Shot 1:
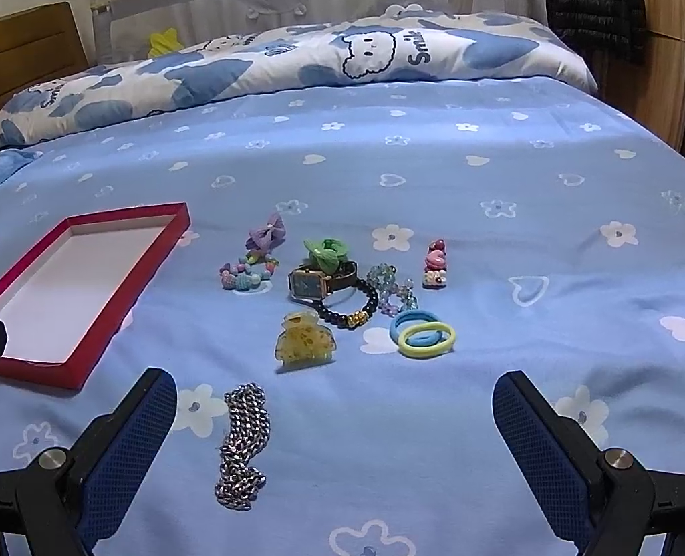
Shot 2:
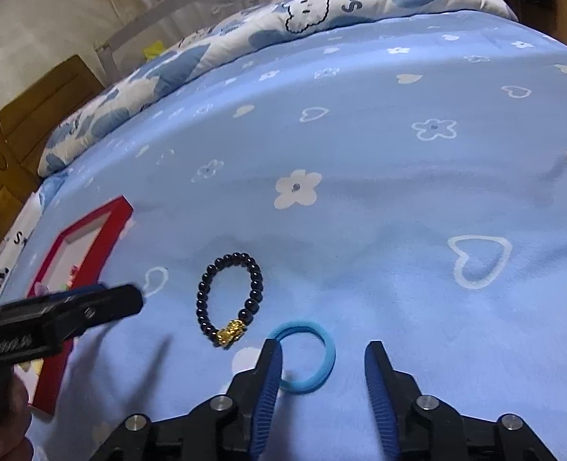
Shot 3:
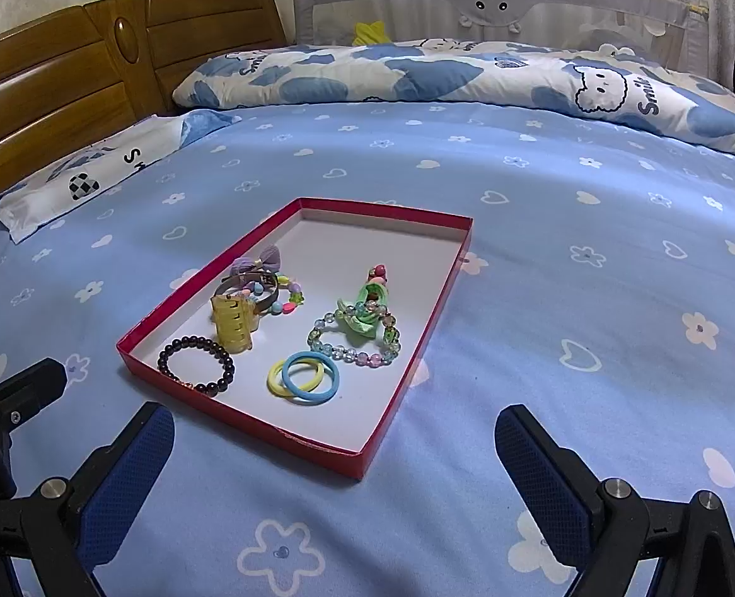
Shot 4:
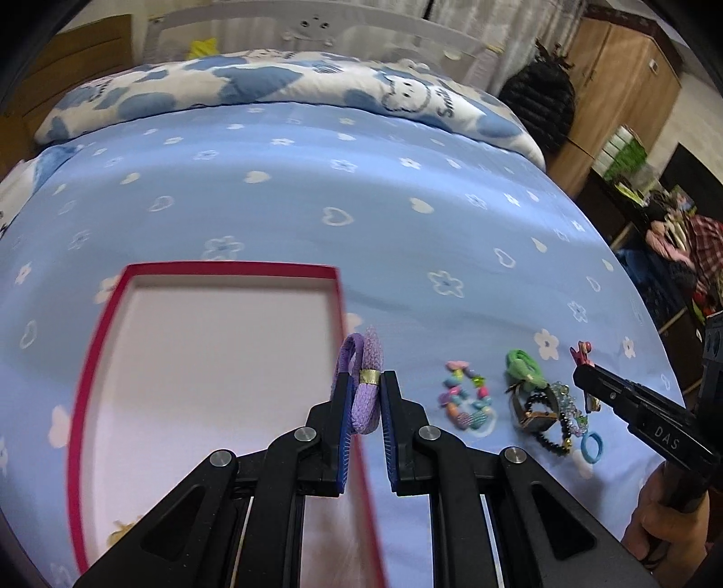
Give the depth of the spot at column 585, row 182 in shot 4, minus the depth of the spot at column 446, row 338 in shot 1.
1030 millimetres.
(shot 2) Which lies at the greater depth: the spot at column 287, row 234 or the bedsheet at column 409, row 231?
The spot at column 287, row 234.
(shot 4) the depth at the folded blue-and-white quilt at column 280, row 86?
568 millimetres.
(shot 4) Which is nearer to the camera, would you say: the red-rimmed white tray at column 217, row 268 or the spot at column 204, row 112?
The red-rimmed white tray at column 217, row 268.
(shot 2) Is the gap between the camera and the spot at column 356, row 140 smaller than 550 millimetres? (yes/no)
Yes.
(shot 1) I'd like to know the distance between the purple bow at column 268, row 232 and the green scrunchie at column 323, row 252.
71 millimetres.
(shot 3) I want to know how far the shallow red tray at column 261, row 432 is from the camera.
208 millimetres.
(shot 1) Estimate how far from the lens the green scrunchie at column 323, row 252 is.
376 millimetres.
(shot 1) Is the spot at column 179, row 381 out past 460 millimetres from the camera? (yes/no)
No.
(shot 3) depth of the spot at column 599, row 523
57 millimetres.
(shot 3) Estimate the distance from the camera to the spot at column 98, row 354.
284 millimetres.
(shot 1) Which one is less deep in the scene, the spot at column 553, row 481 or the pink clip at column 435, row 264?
The spot at column 553, row 481.
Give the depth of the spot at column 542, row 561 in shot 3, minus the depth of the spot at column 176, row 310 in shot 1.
-204 millimetres.
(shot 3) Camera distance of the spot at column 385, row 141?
684 millimetres.
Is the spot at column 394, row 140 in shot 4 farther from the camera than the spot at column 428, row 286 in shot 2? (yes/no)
Yes.
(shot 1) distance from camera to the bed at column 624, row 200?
415 millimetres.
